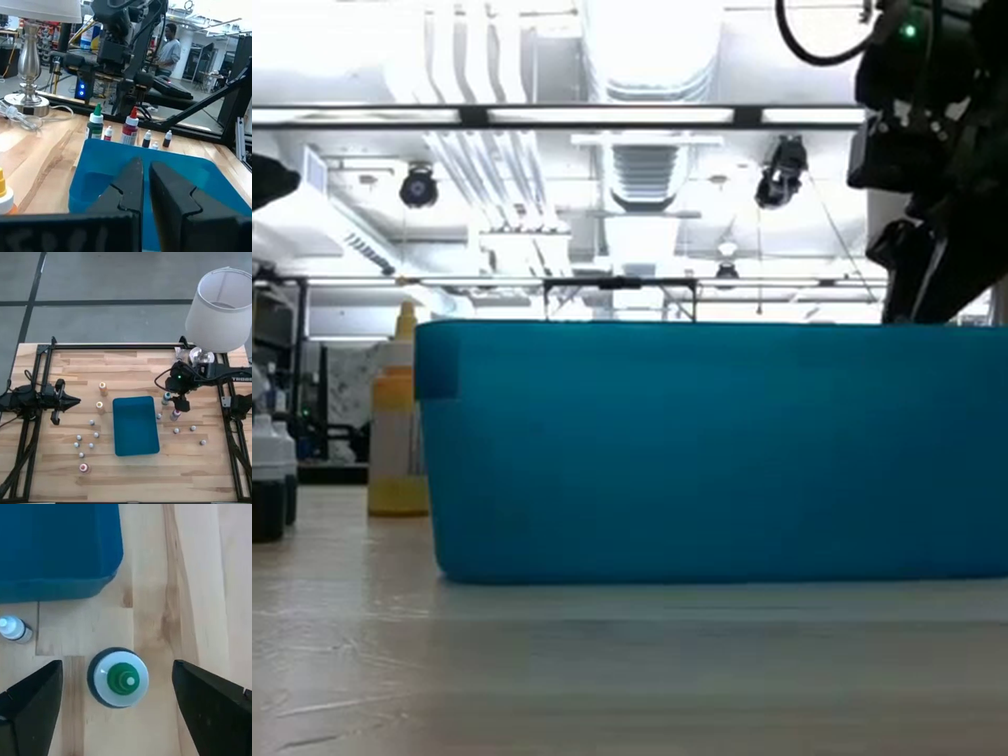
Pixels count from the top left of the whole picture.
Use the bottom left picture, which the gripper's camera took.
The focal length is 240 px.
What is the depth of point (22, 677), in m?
0.207
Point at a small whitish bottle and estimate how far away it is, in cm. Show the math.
Pixel: (14, 628)
Opposite edges: (9, 639), (19, 618)
Size in the image = √((19 - 9)² + (639 - 618)²) = 23 px
Actual size ≈ 1.7 cm
Depth = focal length · actual size / size in the image = 240 · 1.7 / 23 = 17.7 cm
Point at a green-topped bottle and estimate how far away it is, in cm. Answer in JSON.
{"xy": [119, 677], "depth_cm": 11.2}
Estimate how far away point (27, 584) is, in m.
0.153
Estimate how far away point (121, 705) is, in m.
0.114
